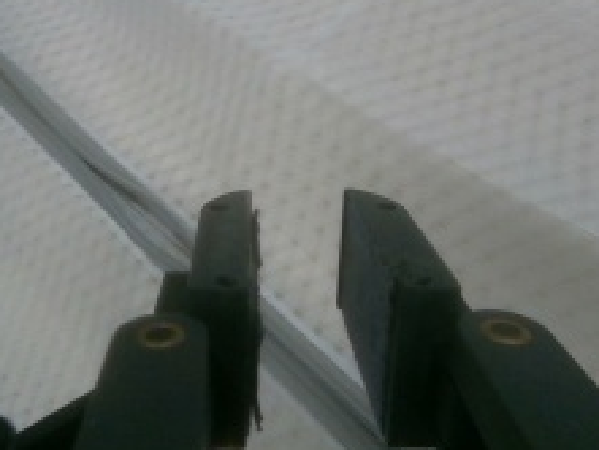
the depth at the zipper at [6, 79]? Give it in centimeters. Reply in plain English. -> 21.0 centimetres or so.
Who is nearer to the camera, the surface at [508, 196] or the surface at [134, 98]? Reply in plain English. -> Looks like the surface at [508, 196].
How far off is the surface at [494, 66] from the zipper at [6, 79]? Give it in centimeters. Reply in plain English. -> Straight line: 17.1 centimetres.
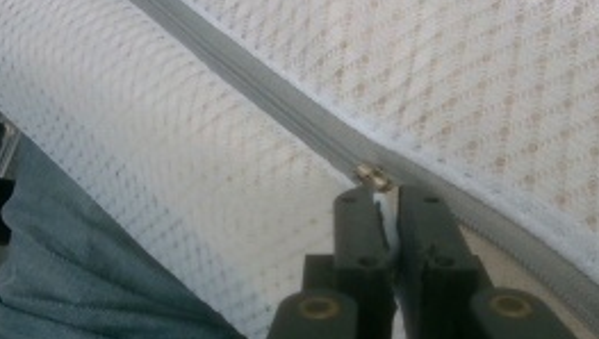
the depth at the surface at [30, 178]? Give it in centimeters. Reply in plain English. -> 32.1 centimetres or so.
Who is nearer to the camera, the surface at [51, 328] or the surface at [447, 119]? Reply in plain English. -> Looks like the surface at [447, 119].
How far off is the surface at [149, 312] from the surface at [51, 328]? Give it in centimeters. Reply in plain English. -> Straight line: 5.6 centimetres.
